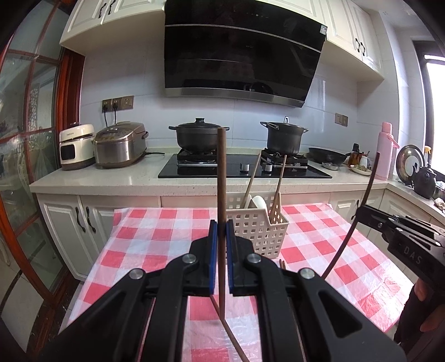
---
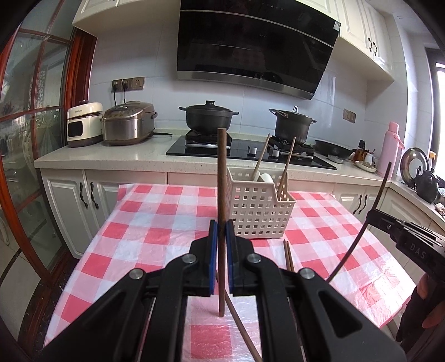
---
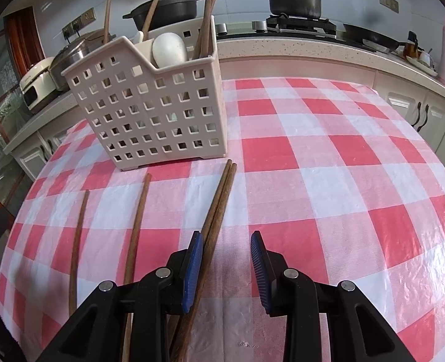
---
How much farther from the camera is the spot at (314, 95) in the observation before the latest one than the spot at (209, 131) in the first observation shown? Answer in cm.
31.5 centimetres.
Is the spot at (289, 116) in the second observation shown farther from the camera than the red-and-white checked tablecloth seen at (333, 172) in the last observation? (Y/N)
Y.
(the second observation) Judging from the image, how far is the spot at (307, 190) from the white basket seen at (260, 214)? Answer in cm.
42.7 centimetres.
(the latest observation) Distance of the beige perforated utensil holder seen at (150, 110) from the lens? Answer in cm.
16.1 centimetres.
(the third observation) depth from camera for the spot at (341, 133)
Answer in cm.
21.5 centimetres.
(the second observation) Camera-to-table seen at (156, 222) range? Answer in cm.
40.4 centimetres.
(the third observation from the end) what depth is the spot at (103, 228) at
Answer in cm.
61.2 centimetres.
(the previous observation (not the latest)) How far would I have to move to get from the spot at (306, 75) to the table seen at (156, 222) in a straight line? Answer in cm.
114.4 centimetres.
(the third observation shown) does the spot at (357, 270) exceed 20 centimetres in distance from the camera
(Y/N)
N.
